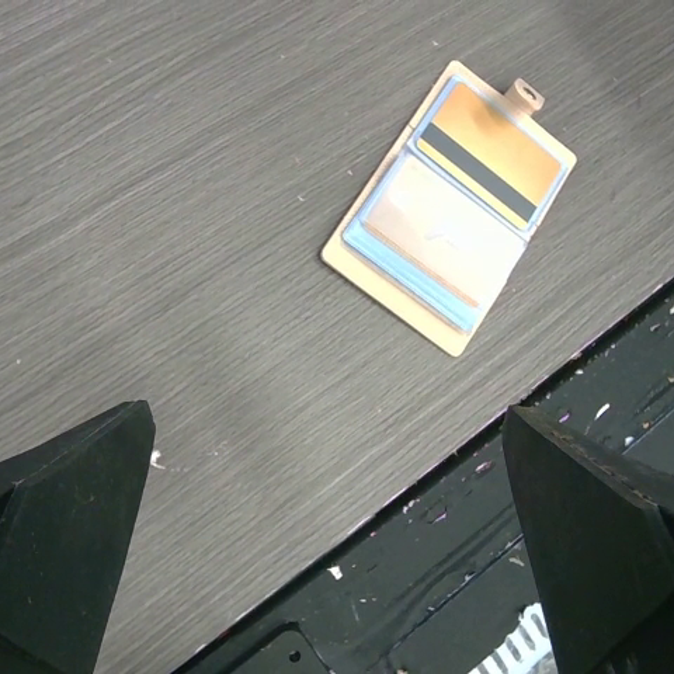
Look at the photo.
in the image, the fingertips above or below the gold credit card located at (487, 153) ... below
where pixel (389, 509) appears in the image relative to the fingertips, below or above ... below
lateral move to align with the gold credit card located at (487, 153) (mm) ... right: 97
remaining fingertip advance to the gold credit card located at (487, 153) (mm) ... 244
